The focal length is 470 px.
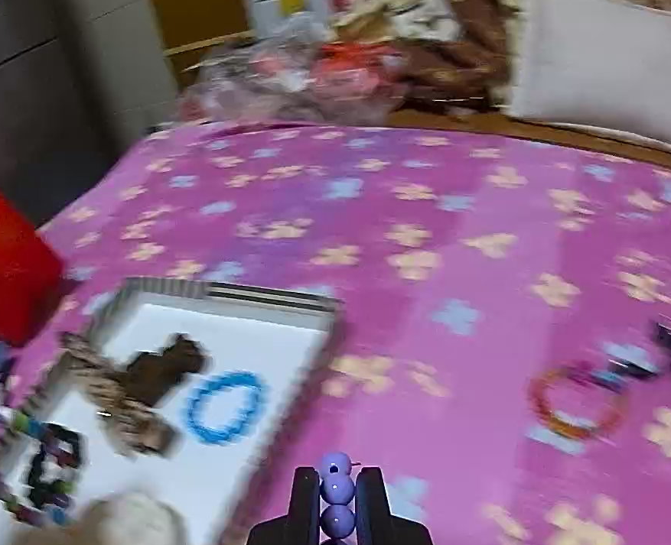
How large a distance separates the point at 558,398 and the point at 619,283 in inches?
6.19

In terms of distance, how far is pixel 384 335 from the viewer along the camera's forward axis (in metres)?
0.37

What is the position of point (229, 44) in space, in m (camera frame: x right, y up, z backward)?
(-0.227, 0.516, -0.942)

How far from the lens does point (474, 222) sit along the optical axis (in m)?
0.48

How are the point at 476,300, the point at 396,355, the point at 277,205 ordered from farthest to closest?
the point at 277,205 → the point at 476,300 → the point at 396,355

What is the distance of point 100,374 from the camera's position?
34.5 centimetres

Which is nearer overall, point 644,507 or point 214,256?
point 644,507

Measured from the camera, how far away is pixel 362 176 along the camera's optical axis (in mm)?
606

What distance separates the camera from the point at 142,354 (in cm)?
35.8

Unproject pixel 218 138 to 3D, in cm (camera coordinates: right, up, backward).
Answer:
(-20.8, 24.9, -81.7)

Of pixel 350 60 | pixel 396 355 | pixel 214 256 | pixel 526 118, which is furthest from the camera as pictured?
pixel 350 60

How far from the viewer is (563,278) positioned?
1.296 feet

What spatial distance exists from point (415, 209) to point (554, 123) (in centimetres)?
46.8

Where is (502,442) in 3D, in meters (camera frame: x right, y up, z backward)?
(0.109, -0.106, -0.276)

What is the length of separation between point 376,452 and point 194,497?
0.410 feet

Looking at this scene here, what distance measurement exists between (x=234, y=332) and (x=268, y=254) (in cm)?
11.9

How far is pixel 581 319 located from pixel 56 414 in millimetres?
460

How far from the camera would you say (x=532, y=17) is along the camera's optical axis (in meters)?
0.82

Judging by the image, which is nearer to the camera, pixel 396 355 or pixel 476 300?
pixel 396 355

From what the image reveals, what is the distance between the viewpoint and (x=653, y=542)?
19.8 centimetres

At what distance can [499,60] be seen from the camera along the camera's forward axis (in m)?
0.82

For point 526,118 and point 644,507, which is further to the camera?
point 526,118

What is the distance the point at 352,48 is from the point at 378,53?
0.196ft
